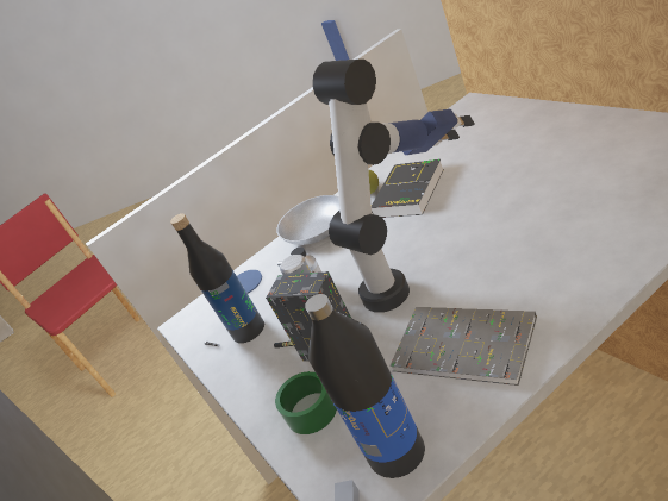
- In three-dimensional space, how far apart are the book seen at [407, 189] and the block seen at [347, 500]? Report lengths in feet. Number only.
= 2.5
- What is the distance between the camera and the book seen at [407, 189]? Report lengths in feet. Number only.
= 4.6
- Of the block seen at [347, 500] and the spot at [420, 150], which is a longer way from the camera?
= spot at [420, 150]
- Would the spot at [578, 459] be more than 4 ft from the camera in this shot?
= yes
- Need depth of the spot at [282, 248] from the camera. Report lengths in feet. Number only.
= 4.8
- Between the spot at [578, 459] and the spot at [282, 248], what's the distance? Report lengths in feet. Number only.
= 3.5
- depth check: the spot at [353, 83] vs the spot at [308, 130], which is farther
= spot at [308, 130]
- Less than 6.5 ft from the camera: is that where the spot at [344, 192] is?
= yes
